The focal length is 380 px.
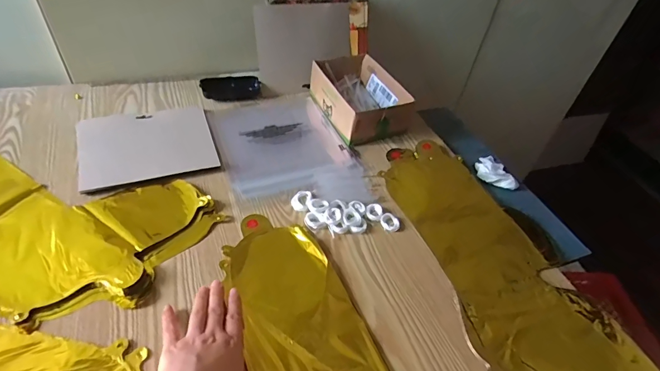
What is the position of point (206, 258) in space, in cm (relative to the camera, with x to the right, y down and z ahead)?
(-15.8, 9.3, 49.0)

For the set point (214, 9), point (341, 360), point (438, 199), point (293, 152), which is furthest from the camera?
point (214, 9)

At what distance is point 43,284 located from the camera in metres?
0.437

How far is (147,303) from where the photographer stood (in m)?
0.439

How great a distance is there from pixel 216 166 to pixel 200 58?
1.074 ft

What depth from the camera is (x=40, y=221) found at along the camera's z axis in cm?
50.1

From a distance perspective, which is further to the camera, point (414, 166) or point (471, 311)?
point (414, 166)

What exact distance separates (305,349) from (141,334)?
177 mm

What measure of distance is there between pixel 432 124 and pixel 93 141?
62.0cm

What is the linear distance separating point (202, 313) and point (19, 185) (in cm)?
35.5

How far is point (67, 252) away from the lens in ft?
1.536

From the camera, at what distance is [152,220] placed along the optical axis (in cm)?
51.5

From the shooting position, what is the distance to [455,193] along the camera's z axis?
2.021 feet

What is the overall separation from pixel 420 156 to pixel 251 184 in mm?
295

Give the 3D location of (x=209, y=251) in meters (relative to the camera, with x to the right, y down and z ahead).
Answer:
(-0.157, 0.086, 0.498)

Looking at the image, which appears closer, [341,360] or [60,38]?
[341,360]

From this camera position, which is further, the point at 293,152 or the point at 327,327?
the point at 293,152

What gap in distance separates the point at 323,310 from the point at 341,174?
0.804ft

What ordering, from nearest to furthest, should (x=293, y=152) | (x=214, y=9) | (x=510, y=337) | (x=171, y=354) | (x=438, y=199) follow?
(x=171, y=354) → (x=510, y=337) → (x=438, y=199) → (x=293, y=152) → (x=214, y=9)

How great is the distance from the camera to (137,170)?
1.902 feet

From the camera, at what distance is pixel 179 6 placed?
29.31 inches

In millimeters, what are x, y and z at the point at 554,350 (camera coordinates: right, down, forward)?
(264, 193, 451)

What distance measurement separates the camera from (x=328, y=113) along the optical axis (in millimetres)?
731
